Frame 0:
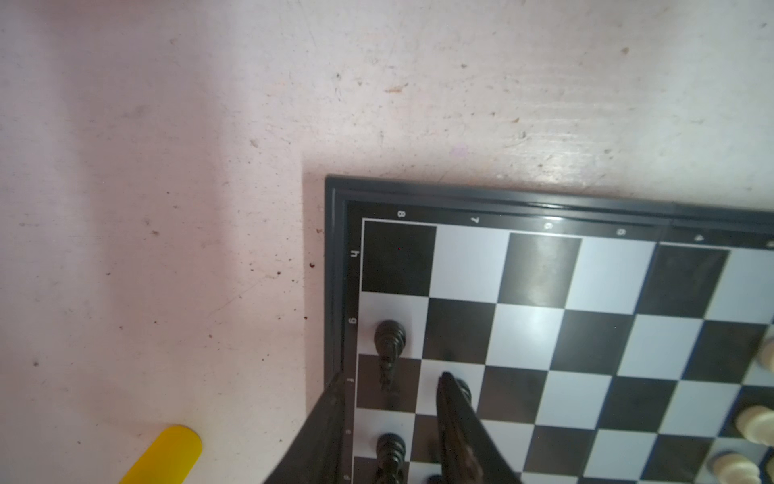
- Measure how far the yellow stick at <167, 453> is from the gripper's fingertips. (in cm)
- about 13.7 centimeters
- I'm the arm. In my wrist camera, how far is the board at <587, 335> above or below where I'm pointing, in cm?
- up 0.5 centimeters
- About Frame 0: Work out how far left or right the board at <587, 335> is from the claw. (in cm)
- right 8.2 centimeters
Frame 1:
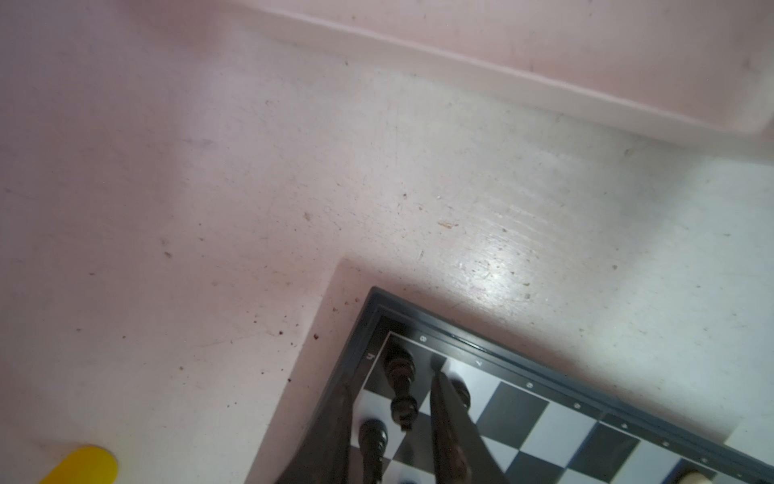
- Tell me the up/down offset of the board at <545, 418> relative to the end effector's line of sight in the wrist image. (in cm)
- down 3.9 centimeters
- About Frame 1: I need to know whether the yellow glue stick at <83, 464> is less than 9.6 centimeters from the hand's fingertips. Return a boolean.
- false
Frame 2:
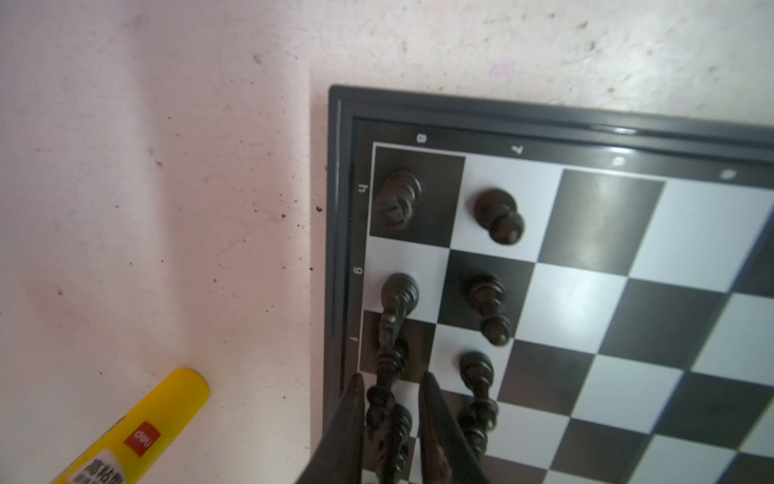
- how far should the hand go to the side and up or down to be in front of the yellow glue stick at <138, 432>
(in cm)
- left 11.4 centimeters, then down 4.1 centimeters
